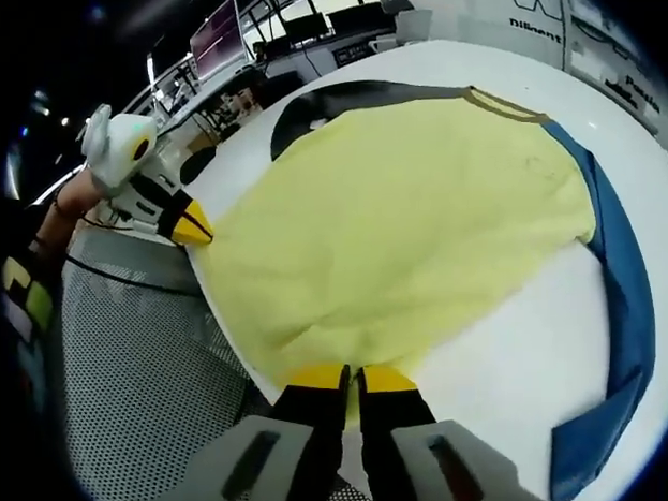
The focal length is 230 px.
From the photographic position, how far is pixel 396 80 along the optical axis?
0.319 m

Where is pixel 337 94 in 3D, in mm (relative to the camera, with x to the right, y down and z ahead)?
(1, -251, 303)

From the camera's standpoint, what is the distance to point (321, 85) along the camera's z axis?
421 millimetres

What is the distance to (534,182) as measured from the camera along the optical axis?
0.132m

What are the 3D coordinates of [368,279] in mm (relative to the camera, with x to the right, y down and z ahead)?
(22, 19, 145)

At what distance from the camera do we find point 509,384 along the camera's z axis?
0.264ft

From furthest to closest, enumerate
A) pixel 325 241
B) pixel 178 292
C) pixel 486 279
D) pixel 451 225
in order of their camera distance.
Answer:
pixel 178 292 → pixel 325 241 → pixel 451 225 → pixel 486 279

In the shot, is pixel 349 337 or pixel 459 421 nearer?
pixel 459 421

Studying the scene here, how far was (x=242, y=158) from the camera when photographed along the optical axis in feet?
1.055

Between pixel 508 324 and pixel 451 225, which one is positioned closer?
pixel 508 324

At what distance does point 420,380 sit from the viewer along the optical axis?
0.103 m

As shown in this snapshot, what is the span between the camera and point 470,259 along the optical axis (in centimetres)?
12.6

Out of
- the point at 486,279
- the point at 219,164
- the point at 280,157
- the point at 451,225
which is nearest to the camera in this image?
the point at 486,279

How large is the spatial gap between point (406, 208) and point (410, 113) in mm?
165

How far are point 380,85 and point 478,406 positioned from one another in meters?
0.413

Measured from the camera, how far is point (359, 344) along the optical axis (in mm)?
126

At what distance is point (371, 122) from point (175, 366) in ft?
1.069

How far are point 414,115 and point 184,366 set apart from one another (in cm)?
35.5

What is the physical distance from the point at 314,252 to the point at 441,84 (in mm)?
356

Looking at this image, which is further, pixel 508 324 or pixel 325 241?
pixel 325 241

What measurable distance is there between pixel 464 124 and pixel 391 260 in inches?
7.51

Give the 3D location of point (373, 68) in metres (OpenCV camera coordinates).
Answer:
(0.085, -0.442, 0.408)

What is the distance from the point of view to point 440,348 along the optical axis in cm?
10.8
